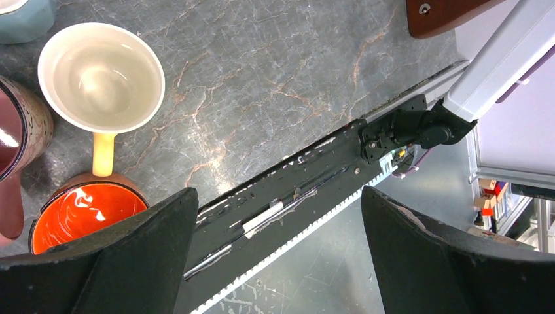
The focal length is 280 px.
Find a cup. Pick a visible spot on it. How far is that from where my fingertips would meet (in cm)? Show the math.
Where the fingertips would meet: pixel (278, 193), depth ≈ 14.9 cm
Cup: pixel (101, 72), depth ≈ 28.4 cm
Ahead = object depth − fingertip depth = 28.4 − 14.9 = 13.5 cm
Right of the fingertips ≈ -18.1 cm
Down from the fingertips ≈ -10.5 cm
Total distance = √(ahead² + right² + down²) = √(13.5² + (-18.1)² + (-10.5)²) = 24.9 cm
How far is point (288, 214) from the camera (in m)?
0.435
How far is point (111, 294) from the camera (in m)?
0.074
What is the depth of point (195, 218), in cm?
14.7
